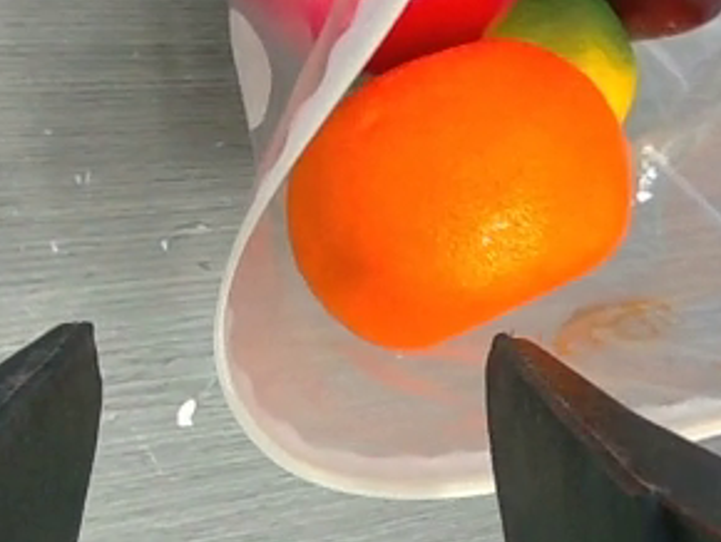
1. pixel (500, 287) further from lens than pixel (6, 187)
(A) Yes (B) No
B
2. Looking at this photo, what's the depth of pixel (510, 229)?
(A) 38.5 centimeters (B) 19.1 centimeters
B
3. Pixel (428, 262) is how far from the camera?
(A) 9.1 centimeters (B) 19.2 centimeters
B
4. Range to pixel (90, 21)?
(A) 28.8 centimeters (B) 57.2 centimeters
A
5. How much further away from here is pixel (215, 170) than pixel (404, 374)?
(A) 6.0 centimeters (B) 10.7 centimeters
B
